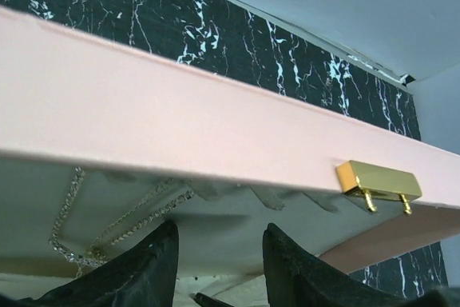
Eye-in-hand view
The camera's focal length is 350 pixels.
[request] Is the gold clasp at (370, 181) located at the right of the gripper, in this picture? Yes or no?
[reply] Yes.
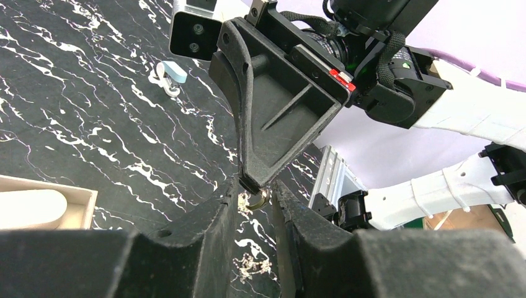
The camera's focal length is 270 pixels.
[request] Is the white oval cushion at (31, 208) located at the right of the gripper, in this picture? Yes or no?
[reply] No.
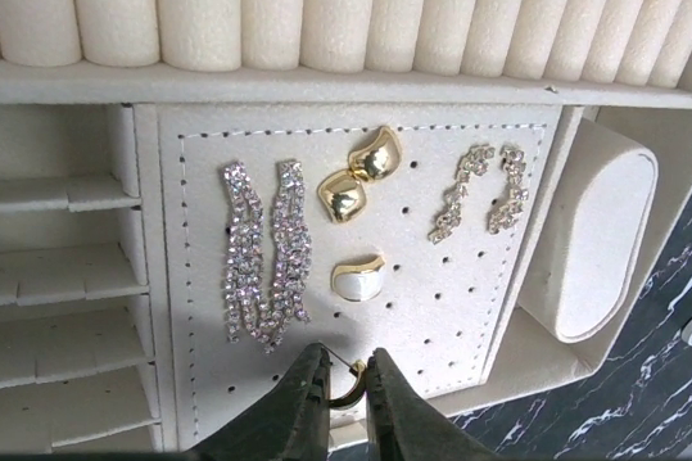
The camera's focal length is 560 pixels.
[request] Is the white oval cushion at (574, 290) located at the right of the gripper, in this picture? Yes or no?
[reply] Yes.
